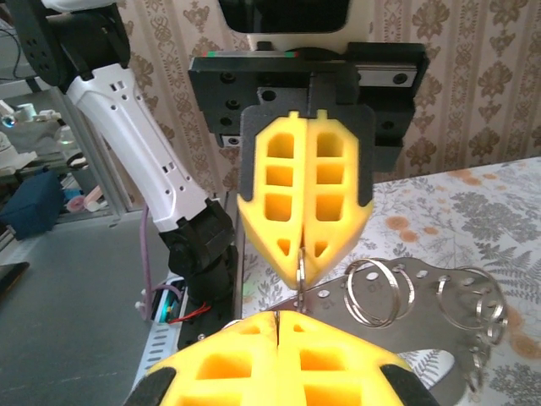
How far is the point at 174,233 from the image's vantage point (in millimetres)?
400

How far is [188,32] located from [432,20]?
45.3cm

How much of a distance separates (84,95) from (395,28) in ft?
1.800

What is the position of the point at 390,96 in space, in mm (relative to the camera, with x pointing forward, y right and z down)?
(156, 56, -50)

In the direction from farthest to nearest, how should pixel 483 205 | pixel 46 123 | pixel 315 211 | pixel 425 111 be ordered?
pixel 46 123
pixel 425 111
pixel 483 205
pixel 315 211

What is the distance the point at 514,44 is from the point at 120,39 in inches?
27.86

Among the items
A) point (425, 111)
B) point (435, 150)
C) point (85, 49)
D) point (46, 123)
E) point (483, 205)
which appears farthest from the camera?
point (46, 123)

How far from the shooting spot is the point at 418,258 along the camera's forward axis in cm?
49.4

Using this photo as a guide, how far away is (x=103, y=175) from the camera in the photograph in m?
0.704

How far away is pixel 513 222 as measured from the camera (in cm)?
52.8

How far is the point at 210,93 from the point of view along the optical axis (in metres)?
0.147

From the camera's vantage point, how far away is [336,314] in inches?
16.69

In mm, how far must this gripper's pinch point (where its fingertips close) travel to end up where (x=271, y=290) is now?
408

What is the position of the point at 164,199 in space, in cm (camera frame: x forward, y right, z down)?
(39.0, -12.8, -0.4)

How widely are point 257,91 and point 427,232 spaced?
487mm

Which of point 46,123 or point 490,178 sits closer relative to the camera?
point 490,178

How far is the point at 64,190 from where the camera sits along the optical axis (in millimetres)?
878

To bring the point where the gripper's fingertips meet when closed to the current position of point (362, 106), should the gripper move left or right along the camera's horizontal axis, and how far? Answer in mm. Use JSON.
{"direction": "right", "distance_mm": 34}

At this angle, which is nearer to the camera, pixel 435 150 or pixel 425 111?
pixel 425 111

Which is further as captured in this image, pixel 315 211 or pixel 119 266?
pixel 119 266

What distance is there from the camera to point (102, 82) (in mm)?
350

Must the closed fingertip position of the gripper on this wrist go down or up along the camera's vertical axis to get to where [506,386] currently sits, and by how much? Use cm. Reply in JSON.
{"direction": "down", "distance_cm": 14.9}

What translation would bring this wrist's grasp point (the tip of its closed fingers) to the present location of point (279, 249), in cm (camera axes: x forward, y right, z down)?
(2.8, 0.1, -1.9)

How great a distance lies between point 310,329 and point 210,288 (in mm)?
394

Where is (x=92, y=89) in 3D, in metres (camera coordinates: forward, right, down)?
(0.345, -0.190, -0.120)

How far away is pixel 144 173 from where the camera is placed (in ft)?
1.253

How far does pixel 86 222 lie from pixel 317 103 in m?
0.777
